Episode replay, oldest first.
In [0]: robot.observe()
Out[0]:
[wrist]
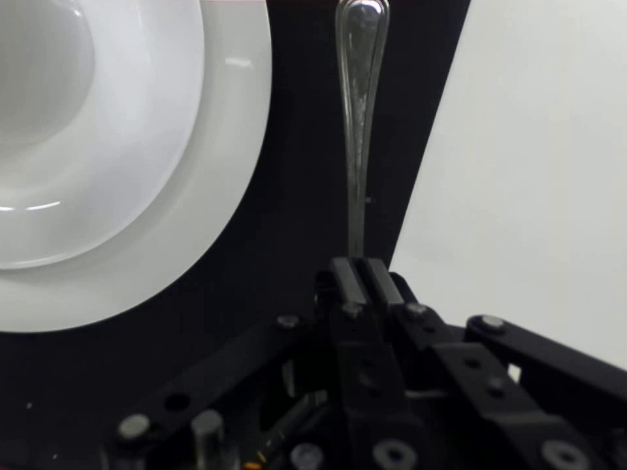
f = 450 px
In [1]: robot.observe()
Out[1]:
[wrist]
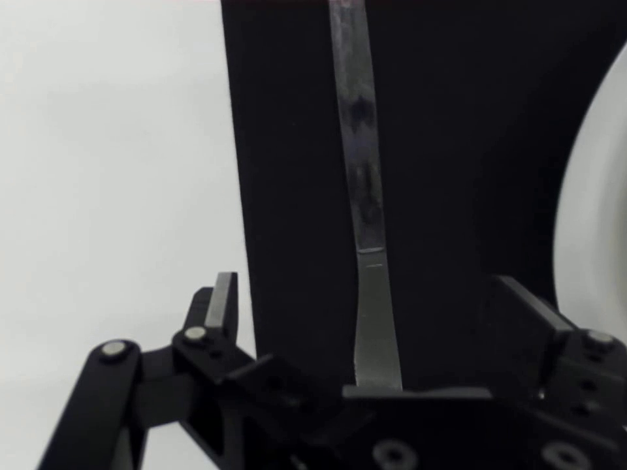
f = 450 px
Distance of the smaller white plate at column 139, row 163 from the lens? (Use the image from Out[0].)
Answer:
190 millimetres
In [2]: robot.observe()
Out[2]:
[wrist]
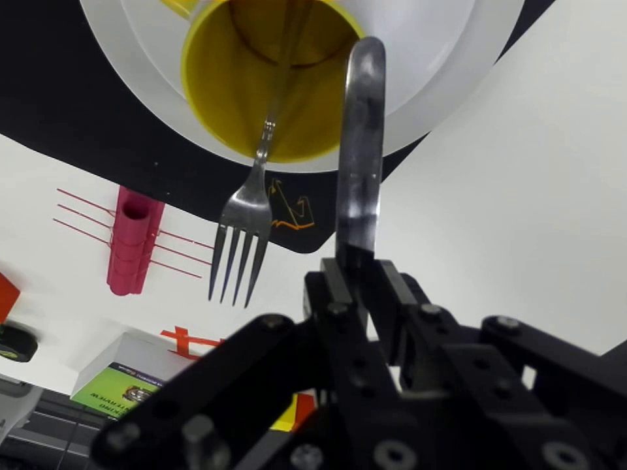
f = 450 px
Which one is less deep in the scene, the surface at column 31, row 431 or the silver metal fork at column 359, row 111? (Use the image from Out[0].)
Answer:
The silver metal fork at column 359, row 111
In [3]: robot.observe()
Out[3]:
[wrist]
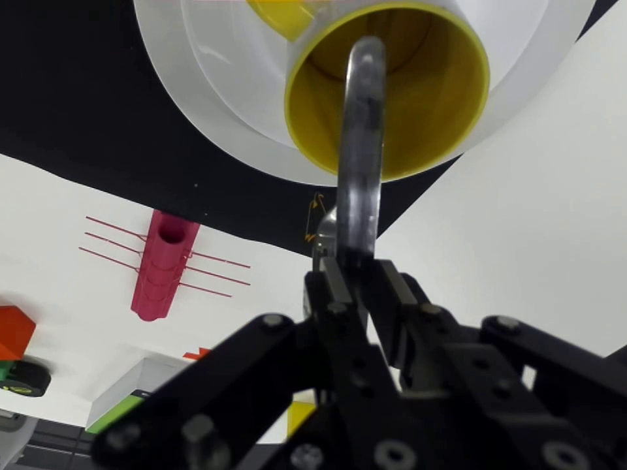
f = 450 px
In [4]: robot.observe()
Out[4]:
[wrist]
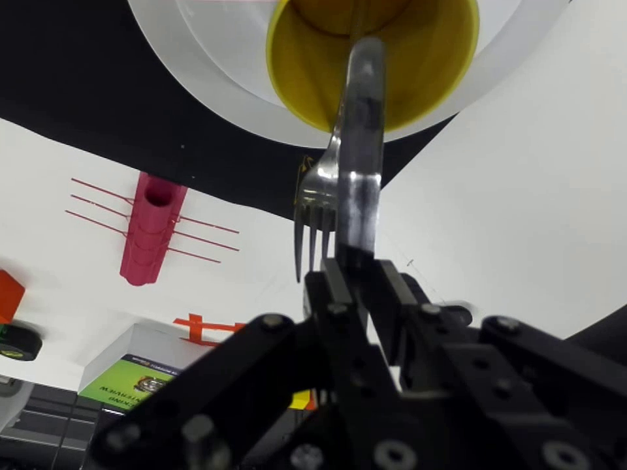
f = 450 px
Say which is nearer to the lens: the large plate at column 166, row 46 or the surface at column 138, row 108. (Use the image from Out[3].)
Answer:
The large plate at column 166, row 46
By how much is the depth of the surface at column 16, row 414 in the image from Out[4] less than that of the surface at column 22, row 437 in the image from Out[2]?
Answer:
849 millimetres
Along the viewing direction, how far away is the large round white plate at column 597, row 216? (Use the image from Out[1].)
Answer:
181 millimetres
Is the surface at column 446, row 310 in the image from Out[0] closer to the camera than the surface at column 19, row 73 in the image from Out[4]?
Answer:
Yes
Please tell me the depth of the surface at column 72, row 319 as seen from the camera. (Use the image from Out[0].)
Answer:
203 millimetres
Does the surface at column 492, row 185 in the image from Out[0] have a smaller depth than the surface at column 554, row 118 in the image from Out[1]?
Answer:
No
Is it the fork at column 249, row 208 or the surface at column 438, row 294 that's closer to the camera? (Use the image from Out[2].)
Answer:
The fork at column 249, row 208
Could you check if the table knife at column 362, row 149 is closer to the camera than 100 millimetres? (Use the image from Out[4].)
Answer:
No
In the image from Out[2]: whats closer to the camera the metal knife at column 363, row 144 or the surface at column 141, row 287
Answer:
The metal knife at column 363, row 144
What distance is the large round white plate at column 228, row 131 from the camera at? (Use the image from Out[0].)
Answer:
189 millimetres
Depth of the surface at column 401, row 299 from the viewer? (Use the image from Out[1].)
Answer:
211 millimetres
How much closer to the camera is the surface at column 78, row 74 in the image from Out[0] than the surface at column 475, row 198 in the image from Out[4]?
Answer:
232 millimetres
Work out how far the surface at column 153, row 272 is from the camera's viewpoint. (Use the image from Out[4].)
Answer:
510 millimetres
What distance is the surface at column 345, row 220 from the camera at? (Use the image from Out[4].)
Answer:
164 millimetres
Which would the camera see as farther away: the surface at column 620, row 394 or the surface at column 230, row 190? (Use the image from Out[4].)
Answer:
The surface at column 230, row 190
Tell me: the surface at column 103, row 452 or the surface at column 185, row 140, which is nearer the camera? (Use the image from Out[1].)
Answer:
The surface at column 103, row 452
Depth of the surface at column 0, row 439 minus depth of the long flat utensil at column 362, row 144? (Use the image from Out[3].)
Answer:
1573 millimetres
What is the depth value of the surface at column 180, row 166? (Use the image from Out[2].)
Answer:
374 millimetres
